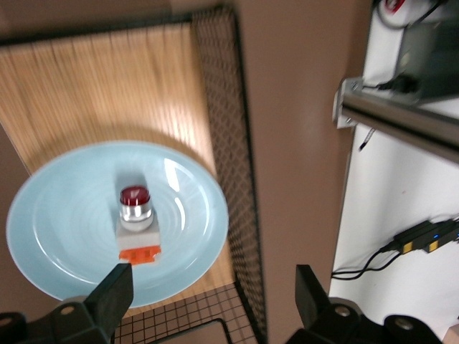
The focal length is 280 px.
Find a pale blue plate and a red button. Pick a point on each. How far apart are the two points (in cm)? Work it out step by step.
Pale blue plate: pixel (62, 214), depth ≈ 24.6 cm
Red button: pixel (136, 195), depth ≈ 24.6 cm
Gap in the image plane ≈ 6.8 cm
Depth gap = 24.6 - 24.6 = 0.0 cm
Straight-line distance = sqrt(gap in the image plane^2 + depth gap^2) = sqrt(6.8^2 + 0.0^2) = 6.8 cm
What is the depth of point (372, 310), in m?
0.804
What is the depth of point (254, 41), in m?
0.377
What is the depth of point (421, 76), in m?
0.438
